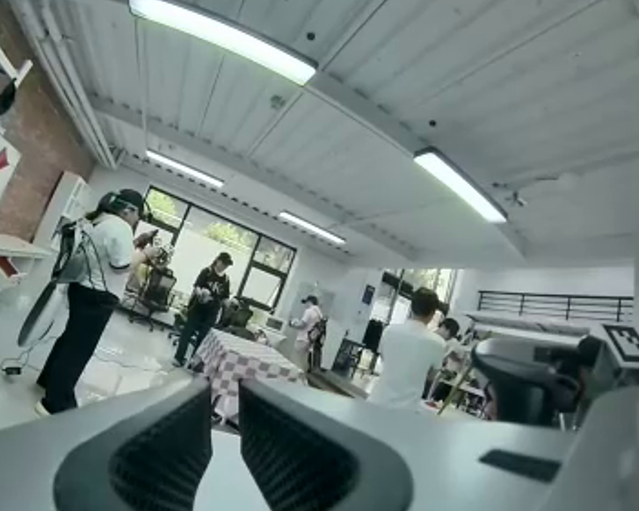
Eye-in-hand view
the spot at pixel [357, 155] depth value ... 3.08 m
the spot at pixel [57, 390] depth value ... 1.10 m
the spot at pixel [184, 160] depth value ... 3.85 m
the spot at pixel [337, 70] depth value ... 1.97 m
the spot at pixel [71, 150] depth value ... 3.00 m
